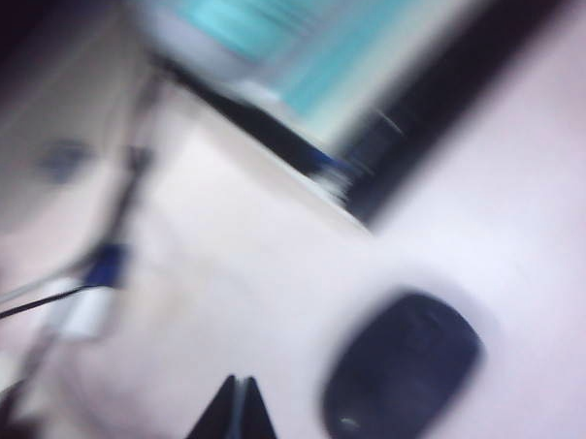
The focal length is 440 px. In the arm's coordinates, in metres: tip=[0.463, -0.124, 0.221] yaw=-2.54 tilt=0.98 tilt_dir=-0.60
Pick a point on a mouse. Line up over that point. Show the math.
Mouse: pixel (403, 367)
Where the gripper would land: (406, 389)
Error right in the picture ≈ 0.000 m
Error up in the picture ≈ 0.010 m
Picture right, in the arm's axes = (cos(yaw), sin(yaw)) = (cos(-2.54), sin(-2.54)) = (-0.824, -0.566)
Picture up, in the arm's axes = (-sin(yaw), cos(yaw)) = (0.566, -0.824)
Move = error right × picture right + error up × picture up = 0.000 × (-0.824, -0.566) + 0.010 × (0.566, -0.824) = (0.006, -0.008) m
New position = tip + move = (0.463, -0.124) + (0.006, -0.008) = (0.469, -0.132) m
Length of the move = √(0.006² + (-0.008)²) = 0.010 m
Already lined up (within 0.02 m)? 0.010 < 0.02, so yes
